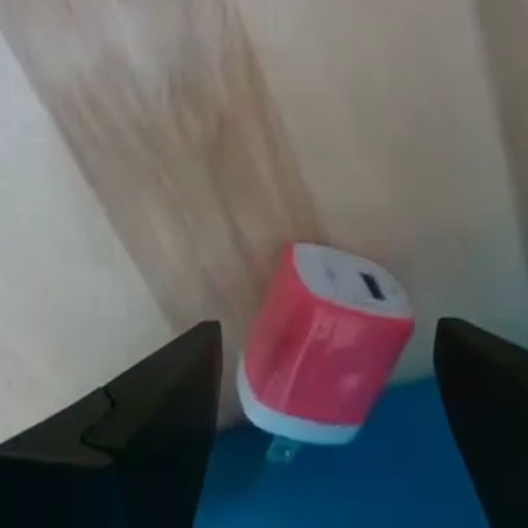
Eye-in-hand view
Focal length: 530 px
In reality, the pink-red cube-like plug block is 3 cm wide.
As far as I can tell, the pink-red cube-like plug block is 11 cm from the camera.
The true length of the pink-red cube-like plug block, not its pixel size, is 4 cm.
